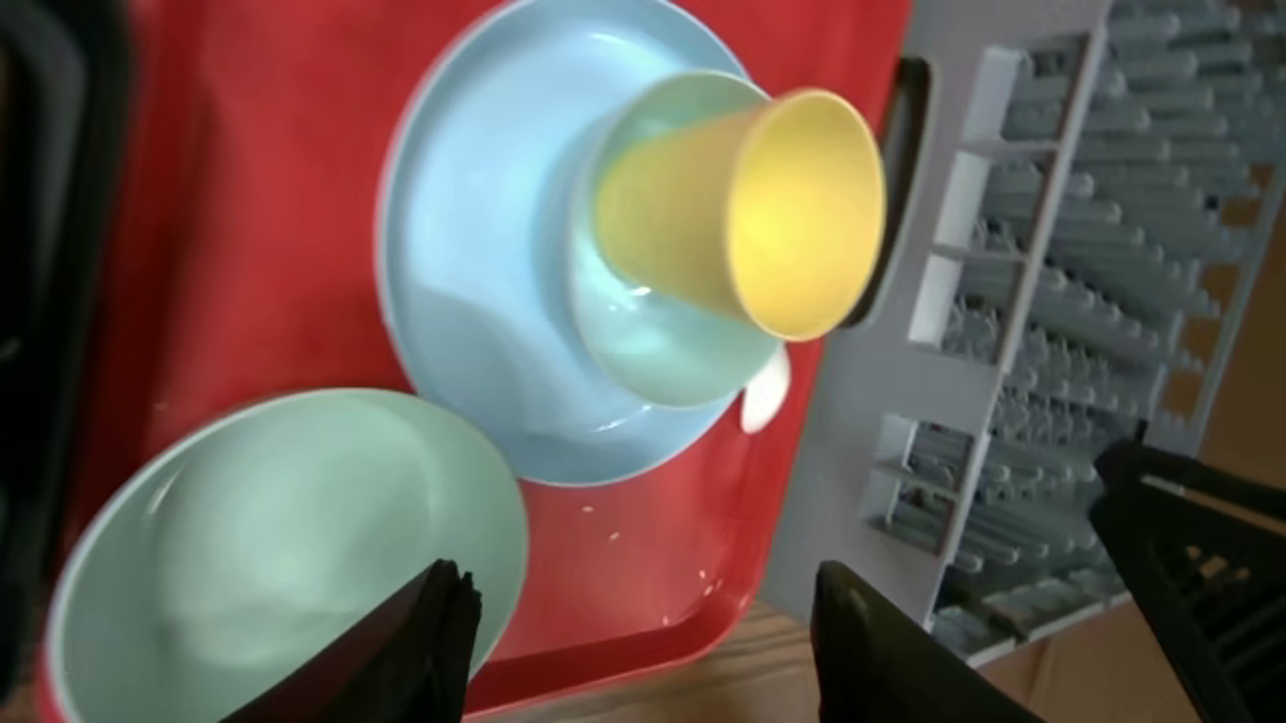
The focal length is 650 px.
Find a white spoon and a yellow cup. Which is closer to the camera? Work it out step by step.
White spoon: pixel (766, 394), depth: about 33.8 cm
Yellow cup: pixel (756, 219), depth: about 25.6 cm
Compare the depths: 25.6 < 33.8
Answer: yellow cup
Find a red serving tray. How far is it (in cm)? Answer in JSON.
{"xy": [238, 308], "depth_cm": 19.0}
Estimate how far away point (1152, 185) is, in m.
0.44
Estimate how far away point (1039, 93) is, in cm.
30.4
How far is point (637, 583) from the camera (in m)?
0.32
